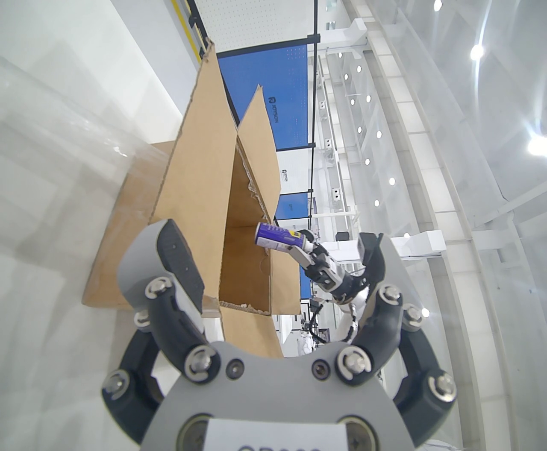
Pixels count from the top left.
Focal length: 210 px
**Estimate depth: the surface at (263,19). (Unit: feet)**
around 5.7 feet

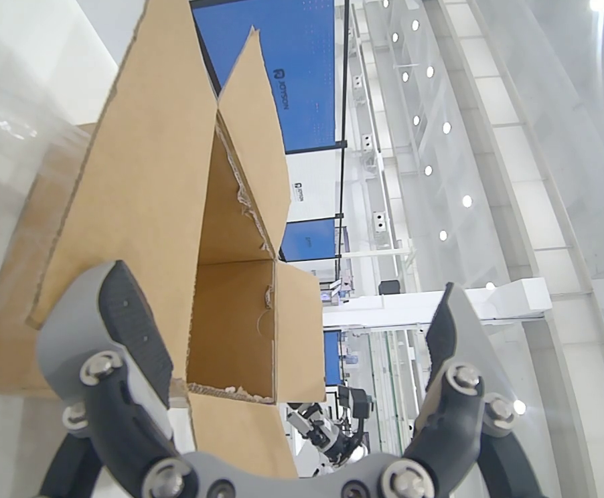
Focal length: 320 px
**Estimate depth: the surface at (336,122). (Unit: feet)**
around 10.2 feet

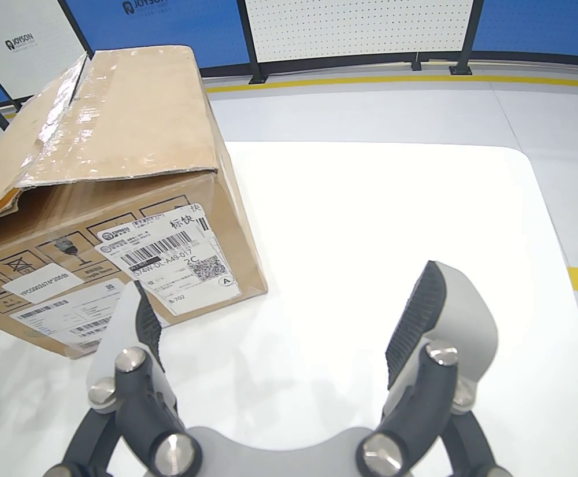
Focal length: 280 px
**Estimate depth: the surface at (214,362). (Unit: feet)**
around 0.9 feet

